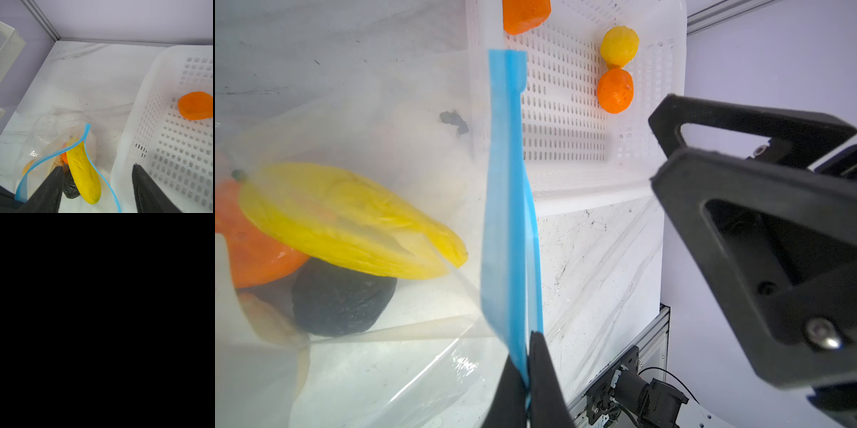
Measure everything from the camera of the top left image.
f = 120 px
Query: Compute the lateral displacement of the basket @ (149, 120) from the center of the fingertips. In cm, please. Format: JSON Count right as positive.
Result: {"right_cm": 10.6}
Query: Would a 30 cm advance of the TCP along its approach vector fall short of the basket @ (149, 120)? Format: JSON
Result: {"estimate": false}
